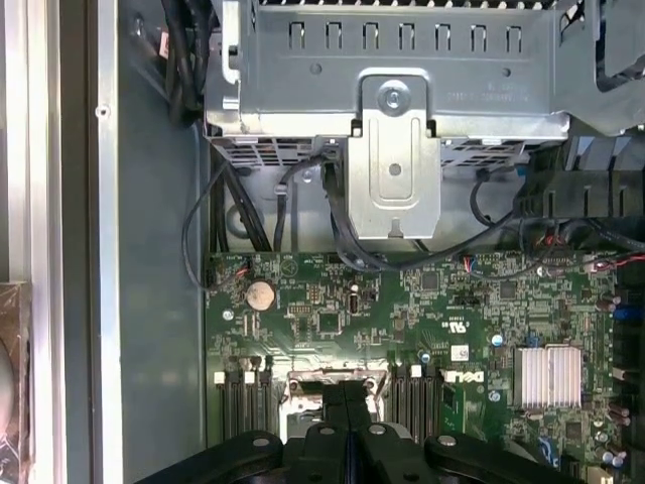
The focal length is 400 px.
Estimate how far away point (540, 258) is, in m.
0.278
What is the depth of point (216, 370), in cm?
28.6
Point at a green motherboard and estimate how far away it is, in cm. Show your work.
Position in the image: (298, 322)
Edge pixels: (207, 356), (611, 366)
Size in pixels = √((611 − 207)² + (366 − 356)²) = 404 px
Real size ≈ 30.0 cm
Depth = focal length × real size ÷ size in pixels = 400 × 30.0 ÷ 404 = 29.7 cm
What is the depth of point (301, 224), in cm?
30.1
